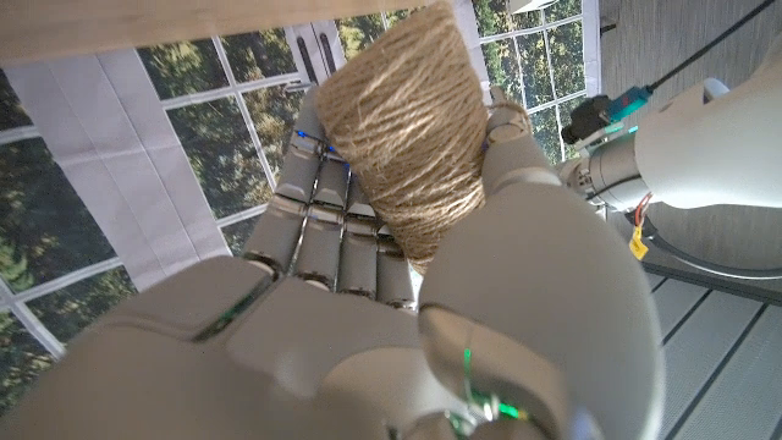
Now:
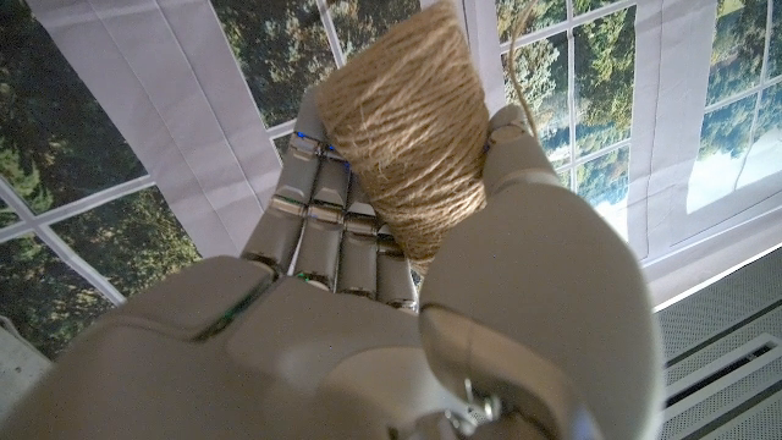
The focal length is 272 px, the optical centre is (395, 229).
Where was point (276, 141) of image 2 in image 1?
[222, 228]
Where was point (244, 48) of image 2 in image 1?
[203, 171]
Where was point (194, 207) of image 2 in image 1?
[153, 278]
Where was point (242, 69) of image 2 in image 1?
[201, 184]
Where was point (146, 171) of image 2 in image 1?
[116, 255]
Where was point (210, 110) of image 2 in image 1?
[174, 210]
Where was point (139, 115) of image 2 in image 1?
[118, 216]
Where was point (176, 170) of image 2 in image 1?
[141, 252]
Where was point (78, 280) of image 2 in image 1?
[37, 348]
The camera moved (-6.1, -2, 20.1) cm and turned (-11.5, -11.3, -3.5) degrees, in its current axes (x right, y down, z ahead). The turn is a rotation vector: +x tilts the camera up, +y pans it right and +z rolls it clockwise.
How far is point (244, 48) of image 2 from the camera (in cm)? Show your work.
Same point in image 1: (203, 171)
Lens distortion: small, but non-square pixels can throw off triangulation
Depth by eye ≈ 32.0 cm
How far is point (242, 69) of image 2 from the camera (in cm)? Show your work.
Same point in image 1: (201, 184)
Lens distortion: small, but non-square pixels can throw off triangulation
Depth by eye ≈ 32.6 cm
